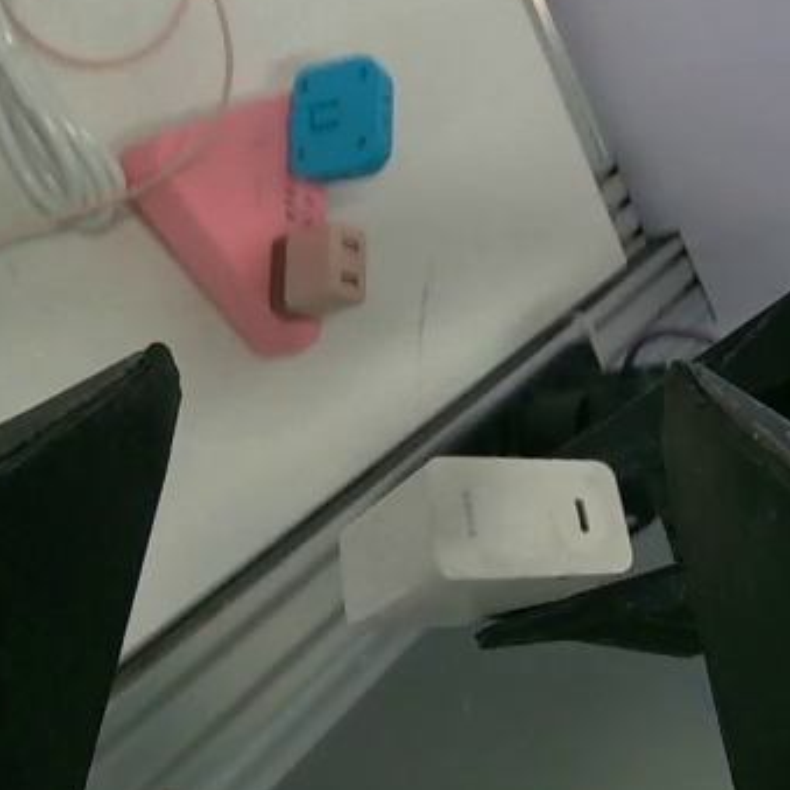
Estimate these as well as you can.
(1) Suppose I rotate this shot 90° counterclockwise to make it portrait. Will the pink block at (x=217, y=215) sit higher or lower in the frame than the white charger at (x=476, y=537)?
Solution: Lower
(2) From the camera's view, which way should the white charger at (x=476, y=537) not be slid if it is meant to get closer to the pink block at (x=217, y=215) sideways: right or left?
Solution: Right
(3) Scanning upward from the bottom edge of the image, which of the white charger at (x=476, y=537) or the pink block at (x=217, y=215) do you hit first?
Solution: The white charger
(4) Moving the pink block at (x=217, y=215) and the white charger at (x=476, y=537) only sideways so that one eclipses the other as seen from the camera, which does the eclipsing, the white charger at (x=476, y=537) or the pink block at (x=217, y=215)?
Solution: The white charger
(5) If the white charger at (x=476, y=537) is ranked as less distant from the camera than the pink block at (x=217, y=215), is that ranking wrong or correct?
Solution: Correct
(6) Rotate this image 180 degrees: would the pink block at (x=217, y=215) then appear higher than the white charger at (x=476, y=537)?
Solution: No
